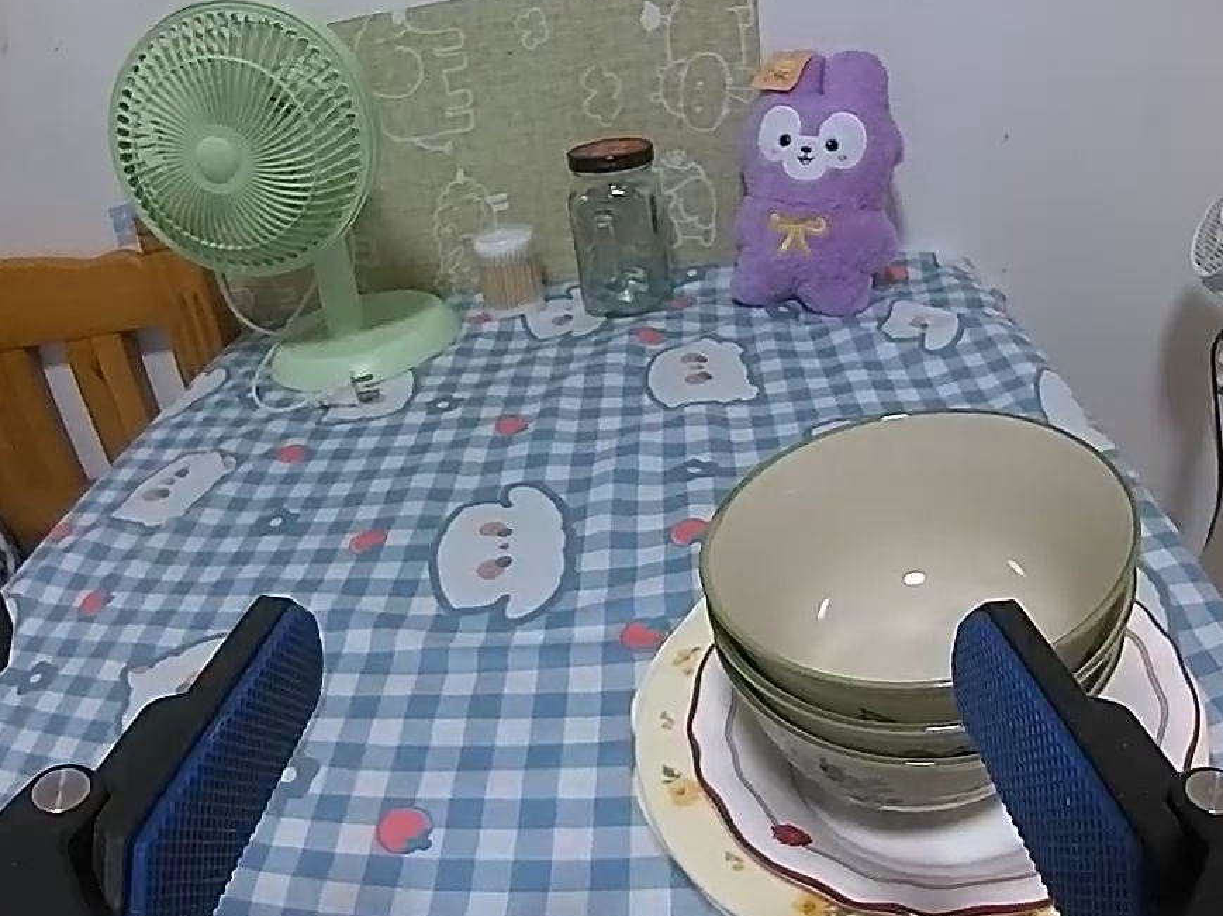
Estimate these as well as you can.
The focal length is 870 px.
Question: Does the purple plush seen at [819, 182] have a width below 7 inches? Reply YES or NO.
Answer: YES

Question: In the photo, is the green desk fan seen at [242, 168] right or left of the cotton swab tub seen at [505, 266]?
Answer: Left

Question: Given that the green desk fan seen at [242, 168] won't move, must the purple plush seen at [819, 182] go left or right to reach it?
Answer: Left

